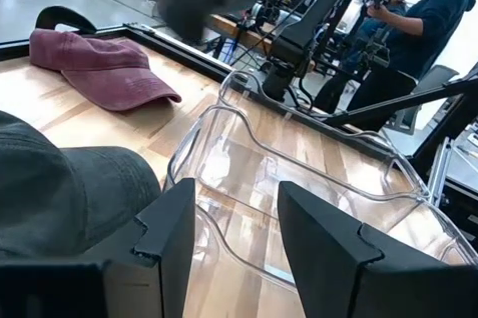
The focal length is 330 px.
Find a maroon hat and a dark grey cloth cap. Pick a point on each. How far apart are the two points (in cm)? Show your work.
Maroon hat: pixel (103, 66), depth ≈ 47.4 cm
Dark grey cloth cap: pixel (0, 196), depth ≈ 20.6 cm
Gap across the image ≈ 14.7 cm
Depth gap = 47.4 − 20.6 = 26.8 cm
Straight-line distance = √(gap across the image² + depth gap²) = √(14.7² + 26.8²) = 30.6 cm
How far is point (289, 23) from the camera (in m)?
0.703
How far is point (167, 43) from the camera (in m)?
0.829
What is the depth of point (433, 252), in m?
0.457
